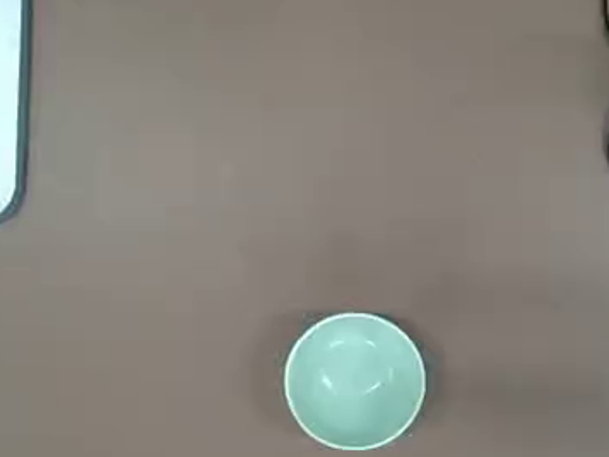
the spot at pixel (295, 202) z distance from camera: 24.3 inches.
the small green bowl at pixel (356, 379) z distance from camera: 23.8 inches.
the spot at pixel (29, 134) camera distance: 24.9 inches.
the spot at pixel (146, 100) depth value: 24.6 inches.
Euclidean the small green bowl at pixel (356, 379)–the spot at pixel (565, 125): 11.8 inches.
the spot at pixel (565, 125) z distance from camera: 23.7 inches.
